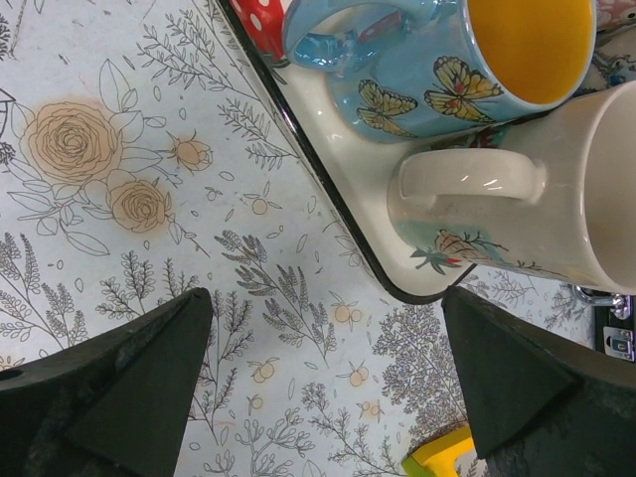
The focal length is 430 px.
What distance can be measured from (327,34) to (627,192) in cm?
17.5

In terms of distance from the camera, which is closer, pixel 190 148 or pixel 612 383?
pixel 612 383

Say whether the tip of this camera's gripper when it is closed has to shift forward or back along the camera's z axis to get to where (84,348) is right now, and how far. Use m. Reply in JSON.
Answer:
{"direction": "back", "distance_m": 0.055}

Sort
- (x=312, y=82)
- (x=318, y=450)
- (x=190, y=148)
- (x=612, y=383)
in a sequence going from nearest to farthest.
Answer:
(x=612, y=383) < (x=190, y=148) < (x=312, y=82) < (x=318, y=450)

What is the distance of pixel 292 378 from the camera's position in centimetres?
27.0

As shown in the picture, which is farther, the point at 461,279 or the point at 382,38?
the point at 461,279

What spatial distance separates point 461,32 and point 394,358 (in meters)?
0.216

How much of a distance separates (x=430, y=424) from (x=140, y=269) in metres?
0.240

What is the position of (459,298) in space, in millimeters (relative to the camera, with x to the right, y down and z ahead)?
(44, 19, 131)

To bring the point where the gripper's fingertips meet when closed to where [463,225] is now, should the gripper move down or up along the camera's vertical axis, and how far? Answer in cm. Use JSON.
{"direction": "up", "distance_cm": 2.7}

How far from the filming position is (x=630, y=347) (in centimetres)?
36.9

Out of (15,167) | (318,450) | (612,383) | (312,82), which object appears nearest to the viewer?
(612,383)

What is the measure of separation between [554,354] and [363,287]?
0.205 m

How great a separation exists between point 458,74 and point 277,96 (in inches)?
3.97

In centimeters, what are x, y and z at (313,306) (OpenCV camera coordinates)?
(-0.3, 4.3, 27.2)

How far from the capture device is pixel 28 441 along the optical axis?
6.1 centimetres

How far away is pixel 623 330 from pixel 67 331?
1.415 feet

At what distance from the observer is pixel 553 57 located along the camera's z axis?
206 millimetres

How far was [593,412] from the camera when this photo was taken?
2.50 inches

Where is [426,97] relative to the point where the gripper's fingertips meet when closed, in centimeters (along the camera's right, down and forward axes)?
(4.7, -8.5, 4.9)

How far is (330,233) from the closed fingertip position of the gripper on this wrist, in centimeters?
12.7

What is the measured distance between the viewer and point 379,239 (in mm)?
287

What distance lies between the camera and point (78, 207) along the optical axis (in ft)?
0.696

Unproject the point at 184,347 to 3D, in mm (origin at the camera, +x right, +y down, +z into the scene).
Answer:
(-38, 31, 123)

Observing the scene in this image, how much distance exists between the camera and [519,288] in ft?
1.175

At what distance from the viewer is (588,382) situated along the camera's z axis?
66 millimetres

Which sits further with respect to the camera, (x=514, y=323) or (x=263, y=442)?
(x=263, y=442)
